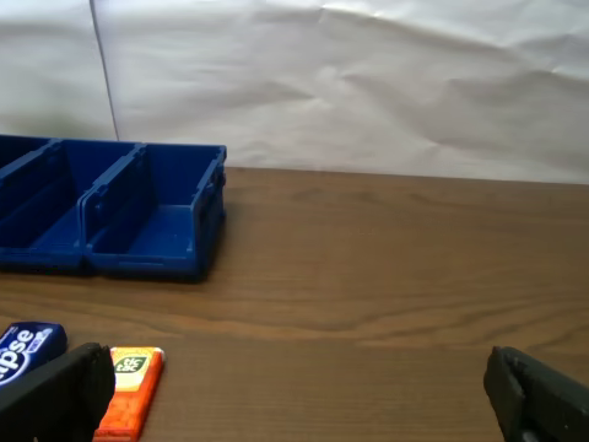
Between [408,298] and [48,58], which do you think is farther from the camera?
[48,58]

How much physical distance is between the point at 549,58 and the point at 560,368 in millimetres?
417

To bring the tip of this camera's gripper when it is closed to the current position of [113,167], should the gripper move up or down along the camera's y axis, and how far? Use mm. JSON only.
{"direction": "up", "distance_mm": 85}

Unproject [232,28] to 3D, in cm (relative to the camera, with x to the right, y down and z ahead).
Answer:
(-8.0, -24.8, 52.1)

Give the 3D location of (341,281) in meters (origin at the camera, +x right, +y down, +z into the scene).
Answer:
(0.046, 0.059, 0.391)

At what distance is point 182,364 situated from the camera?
301 millimetres

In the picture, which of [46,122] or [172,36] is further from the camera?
[46,122]

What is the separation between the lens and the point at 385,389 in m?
0.286

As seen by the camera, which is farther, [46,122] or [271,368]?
[46,122]

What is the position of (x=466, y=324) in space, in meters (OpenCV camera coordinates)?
(0.151, 0.091, 0.346)

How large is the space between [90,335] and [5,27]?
45.9 cm

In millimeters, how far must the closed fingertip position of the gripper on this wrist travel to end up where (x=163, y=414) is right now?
211

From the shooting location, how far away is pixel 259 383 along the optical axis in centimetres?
28.8

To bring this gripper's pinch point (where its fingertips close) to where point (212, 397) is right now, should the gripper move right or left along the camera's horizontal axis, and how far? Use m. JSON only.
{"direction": "left", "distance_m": 0.059}

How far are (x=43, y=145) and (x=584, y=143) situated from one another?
0.728m

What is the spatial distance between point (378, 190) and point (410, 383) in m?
0.324

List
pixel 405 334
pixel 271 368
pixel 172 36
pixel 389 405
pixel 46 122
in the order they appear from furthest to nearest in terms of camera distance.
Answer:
pixel 46 122, pixel 172 36, pixel 405 334, pixel 271 368, pixel 389 405

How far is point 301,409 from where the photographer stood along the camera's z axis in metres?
0.271

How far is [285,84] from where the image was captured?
0.553 metres

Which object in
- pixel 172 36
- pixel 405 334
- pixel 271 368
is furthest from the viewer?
pixel 172 36

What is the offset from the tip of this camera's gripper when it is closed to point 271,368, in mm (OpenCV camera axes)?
(-19, 79, 201)

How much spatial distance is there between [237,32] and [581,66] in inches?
18.08

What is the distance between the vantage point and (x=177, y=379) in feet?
0.948

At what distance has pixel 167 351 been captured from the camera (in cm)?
31.1

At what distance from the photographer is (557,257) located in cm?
44.2

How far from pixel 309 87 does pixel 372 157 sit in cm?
13.9

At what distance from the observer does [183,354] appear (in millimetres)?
309
